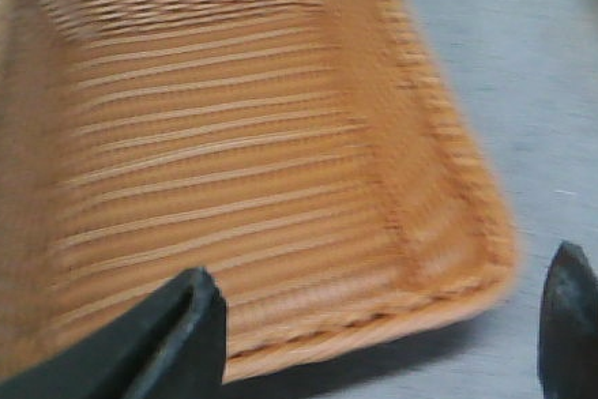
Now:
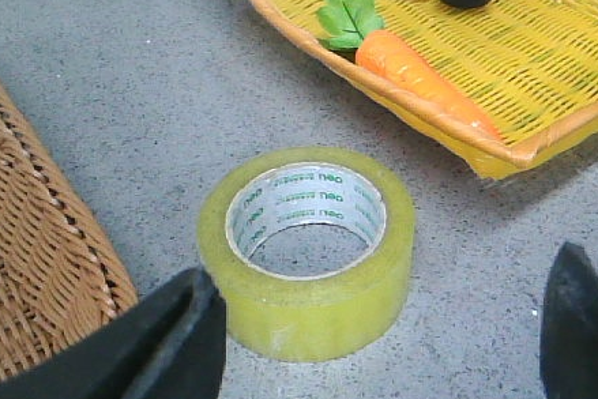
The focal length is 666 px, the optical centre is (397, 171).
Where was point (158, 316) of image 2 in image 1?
on the gripper
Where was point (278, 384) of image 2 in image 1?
out of view
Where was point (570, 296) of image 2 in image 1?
on the gripper
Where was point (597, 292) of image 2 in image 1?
on the gripper
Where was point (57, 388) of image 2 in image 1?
on the gripper
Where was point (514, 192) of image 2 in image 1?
out of view
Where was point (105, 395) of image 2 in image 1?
on the gripper
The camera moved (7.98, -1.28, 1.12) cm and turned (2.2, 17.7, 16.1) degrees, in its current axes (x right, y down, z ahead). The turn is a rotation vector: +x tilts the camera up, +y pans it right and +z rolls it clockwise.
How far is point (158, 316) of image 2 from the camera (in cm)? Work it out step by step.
Match in image 1: it moves with the camera, so can't triangulate
Depth ≈ 8.9 cm
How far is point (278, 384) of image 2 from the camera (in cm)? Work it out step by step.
Match in image 1: out of view, so can't triangulate
Depth ≈ 32.8 cm
